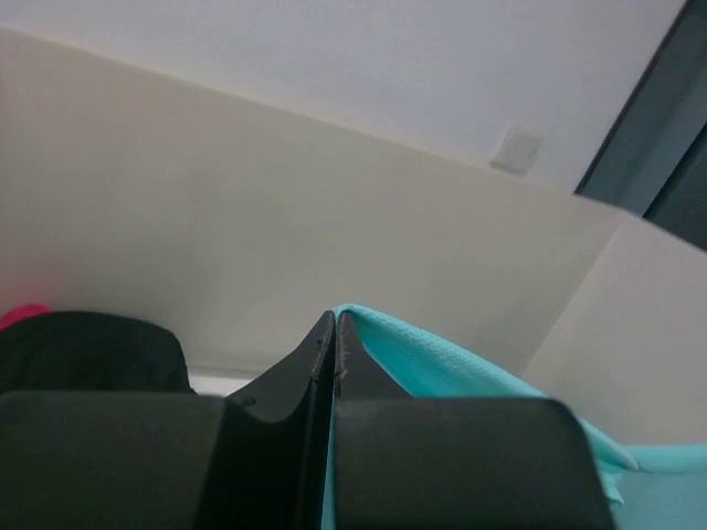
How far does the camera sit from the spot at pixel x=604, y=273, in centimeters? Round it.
101 centimeters
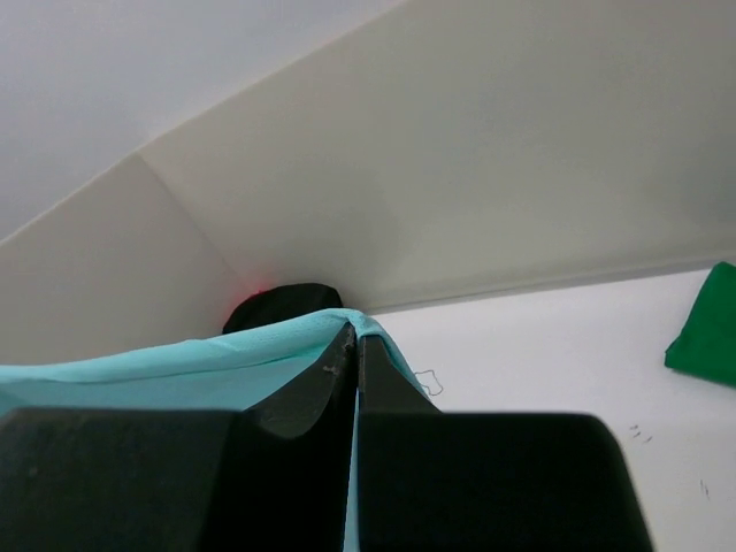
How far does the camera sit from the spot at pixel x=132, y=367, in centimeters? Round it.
20 centimeters
